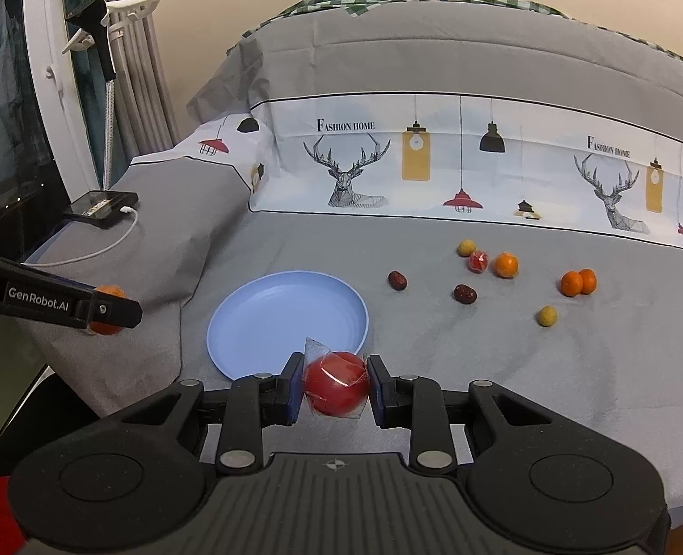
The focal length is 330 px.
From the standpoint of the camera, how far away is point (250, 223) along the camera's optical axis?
2.109ft

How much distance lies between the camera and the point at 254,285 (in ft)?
1.49

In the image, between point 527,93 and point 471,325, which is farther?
point 527,93

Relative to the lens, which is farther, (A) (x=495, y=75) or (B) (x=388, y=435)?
(A) (x=495, y=75)

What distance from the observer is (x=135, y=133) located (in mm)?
817

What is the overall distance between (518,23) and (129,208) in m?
0.81

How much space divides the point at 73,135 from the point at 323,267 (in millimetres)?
1047

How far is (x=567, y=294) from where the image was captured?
40.6cm

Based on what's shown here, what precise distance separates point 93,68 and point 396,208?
3.126 ft

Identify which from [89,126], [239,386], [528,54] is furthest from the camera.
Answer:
[89,126]

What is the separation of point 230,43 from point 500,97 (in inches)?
31.12

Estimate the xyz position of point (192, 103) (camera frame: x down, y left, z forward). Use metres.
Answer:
(-0.498, 0.419, 0.790)

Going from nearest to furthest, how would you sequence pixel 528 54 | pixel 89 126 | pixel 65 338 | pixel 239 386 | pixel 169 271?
pixel 239 386
pixel 65 338
pixel 169 271
pixel 528 54
pixel 89 126

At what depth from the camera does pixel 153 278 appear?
39.0 centimetres

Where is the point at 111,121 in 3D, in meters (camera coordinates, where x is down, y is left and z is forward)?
(-0.407, 0.592, 0.642)

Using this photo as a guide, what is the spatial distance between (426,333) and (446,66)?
55.5 cm

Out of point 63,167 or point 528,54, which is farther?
point 63,167

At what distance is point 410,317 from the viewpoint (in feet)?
1.37

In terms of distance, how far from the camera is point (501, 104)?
22.76 inches

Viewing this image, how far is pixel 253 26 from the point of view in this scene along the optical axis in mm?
760

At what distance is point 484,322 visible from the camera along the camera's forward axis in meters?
0.39

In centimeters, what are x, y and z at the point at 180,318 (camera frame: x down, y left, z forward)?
(5.8, 23.0, 43.7)

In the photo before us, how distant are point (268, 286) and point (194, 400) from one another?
389 millimetres
